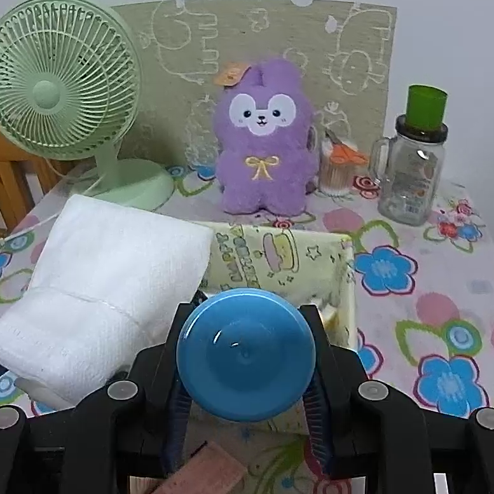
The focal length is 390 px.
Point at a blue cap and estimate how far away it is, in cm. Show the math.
Location: (244, 348)
Edges: (176, 354), (315, 354)
Apparent size = 315 - 176 = 139 px
True size: about 2.8 cm
Distance = focal length * true size / apparent size = 390 * 2.8 / 139 = 7.9 cm
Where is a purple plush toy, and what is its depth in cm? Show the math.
Location: (266, 168)
Edges: (218, 140), (307, 135)
Apparent size = sqrt((307 - 218)^2 + (140 - 135)^2) = 89 px
True size: about 12.5 cm
Distance = focal length * true size / apparent size = 390 * 12.5 / 89 = 54.8 cm
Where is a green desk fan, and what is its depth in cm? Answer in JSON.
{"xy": [57, 67], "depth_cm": 37.6}
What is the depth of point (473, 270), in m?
0.441
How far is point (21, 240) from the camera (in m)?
0.512
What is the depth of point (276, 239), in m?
0.362
